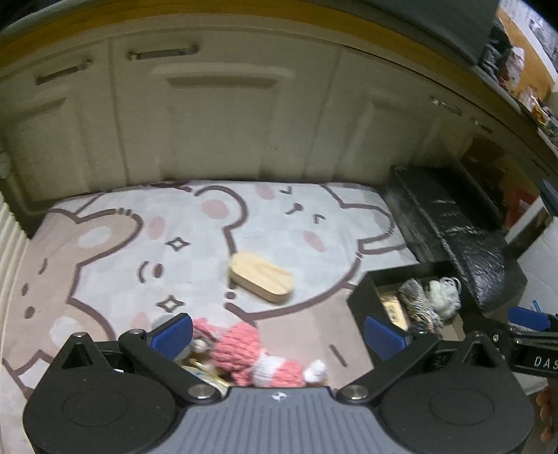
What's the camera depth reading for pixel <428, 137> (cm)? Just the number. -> 47.8
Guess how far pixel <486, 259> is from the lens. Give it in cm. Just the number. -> 38.3
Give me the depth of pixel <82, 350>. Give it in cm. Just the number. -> 7.3
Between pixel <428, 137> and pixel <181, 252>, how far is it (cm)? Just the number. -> 56.4
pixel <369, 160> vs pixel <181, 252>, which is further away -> pixel <369, 160>
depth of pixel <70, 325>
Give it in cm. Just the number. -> 26.0
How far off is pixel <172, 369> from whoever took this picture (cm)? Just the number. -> 6.9
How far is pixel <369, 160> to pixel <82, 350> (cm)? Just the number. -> 57.2
